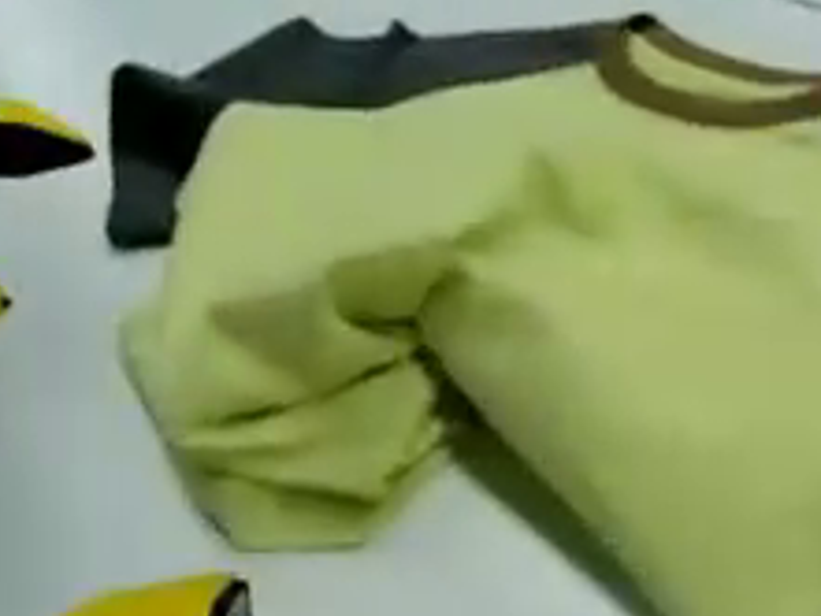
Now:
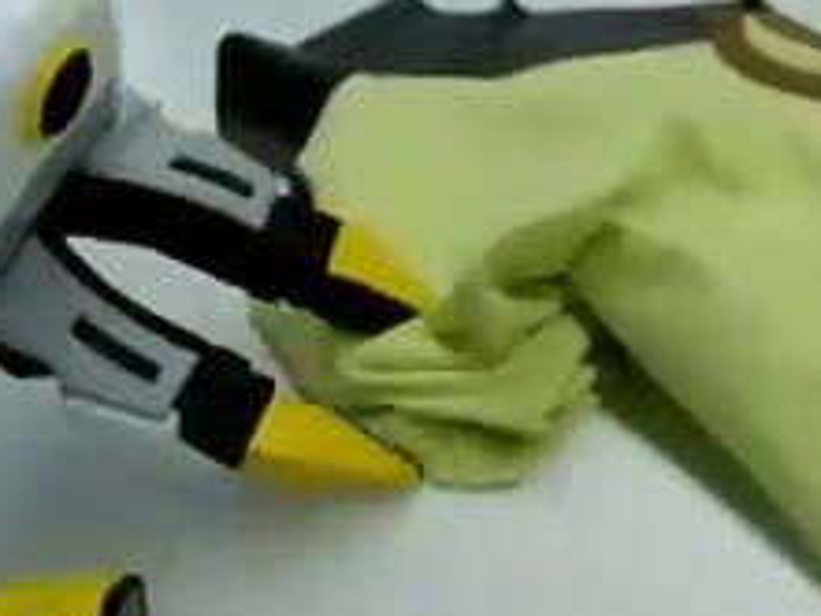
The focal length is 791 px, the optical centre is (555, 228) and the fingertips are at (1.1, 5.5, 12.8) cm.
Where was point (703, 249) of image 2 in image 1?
[555, 298]
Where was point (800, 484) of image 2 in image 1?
[652, 549]
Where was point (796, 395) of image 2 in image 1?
[650, 454]
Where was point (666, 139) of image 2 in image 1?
[531, 173]
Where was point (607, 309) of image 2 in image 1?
[453, 361]
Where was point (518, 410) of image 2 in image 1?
[358, 472]
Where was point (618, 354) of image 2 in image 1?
[466, 408]
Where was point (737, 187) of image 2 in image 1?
[602, 225]
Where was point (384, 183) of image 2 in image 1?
[249, 219]
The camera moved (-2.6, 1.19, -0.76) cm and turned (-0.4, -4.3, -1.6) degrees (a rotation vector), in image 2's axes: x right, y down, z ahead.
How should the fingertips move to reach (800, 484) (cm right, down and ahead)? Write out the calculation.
In image 1: (652, 549)
Lens distortion: too large to triangulate
Depth ~ 17.1 cm
Right of the camera ~ 5.7 cm
Down from the camera ~ 6.0 cm
From the fingertips = (right, down, depth) - fingertips = (5.7, 6.0, 17.1) - (1.1, 5.5, 12.8) = (4.6, 0.5, 4.3) cm
Is that point where the fingertips would close? no
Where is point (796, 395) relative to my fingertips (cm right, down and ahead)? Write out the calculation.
In image 1: (650, 454)
Lens distortion: too large to triangulate
Depth ~ 18.1 cm
Right of the camera ~ 5.8 cm
Down from the camera ~ 4.0 cm
From the fingertips = (right, down, depth) - fingertips = (5.8, 4.0, 18.1) - (1.1, 5.5, 12.8) = (4.7, -1.5, 5.3) cm
Is that point where the fingertips would close? no
